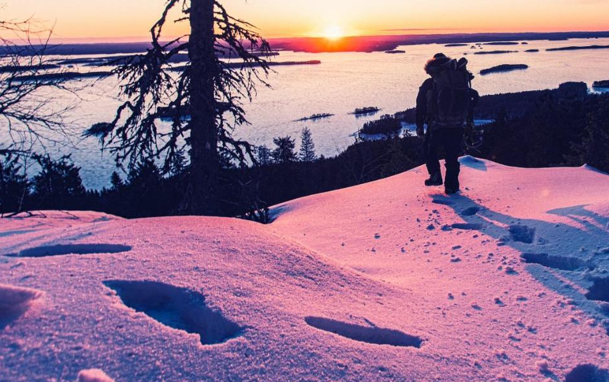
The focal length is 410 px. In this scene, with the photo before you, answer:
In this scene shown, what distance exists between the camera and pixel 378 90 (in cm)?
7856

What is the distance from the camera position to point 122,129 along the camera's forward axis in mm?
8004

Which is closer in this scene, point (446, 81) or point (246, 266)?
point (246, 266)

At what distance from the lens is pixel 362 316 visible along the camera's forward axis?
260cm

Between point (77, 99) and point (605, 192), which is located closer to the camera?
point (605, 192)

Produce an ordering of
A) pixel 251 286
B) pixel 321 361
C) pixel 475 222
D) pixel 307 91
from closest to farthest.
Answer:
pixel 321 361, pixel 251 286, pixel 475 222, pixel 307 91

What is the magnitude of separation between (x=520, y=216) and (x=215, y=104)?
5.60 meters

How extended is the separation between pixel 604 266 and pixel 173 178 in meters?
7.56

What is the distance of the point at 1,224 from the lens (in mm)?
4821

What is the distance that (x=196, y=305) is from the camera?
2362 millimetres

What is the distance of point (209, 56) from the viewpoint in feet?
24.9

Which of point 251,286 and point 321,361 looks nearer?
point 321,361

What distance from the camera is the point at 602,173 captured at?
21.4 ft

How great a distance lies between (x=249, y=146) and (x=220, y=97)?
3.81ft

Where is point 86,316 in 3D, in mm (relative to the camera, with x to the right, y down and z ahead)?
(-1033, 595, 2033)

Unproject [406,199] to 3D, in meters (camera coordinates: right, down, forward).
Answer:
(1.67, 0.14, 6.55)

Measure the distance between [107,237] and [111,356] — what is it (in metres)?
1.66

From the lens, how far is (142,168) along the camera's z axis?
27.2 feet

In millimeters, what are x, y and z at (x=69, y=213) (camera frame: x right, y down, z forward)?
(-3365, 320, 6119)

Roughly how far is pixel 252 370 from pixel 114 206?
31401 mm

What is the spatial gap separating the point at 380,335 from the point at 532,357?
0.87m

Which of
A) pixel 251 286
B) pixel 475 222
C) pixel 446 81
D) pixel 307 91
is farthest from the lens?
pixel 307 91

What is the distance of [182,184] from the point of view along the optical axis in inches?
349
